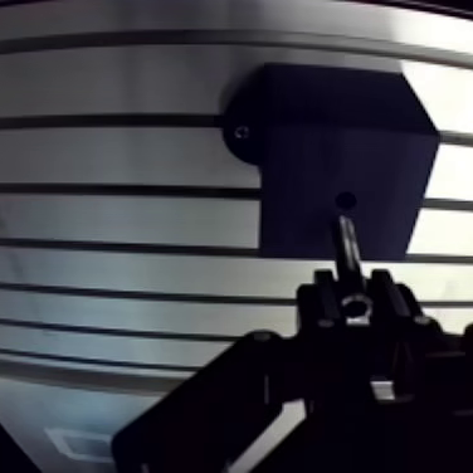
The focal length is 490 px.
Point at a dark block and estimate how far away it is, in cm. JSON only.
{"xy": [340, 137], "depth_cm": 19.3}
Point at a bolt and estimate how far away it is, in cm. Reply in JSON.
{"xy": [349, 245], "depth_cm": 18.9}
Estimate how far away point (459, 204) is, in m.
0.307
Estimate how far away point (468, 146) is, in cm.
27.3
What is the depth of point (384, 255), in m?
0.236
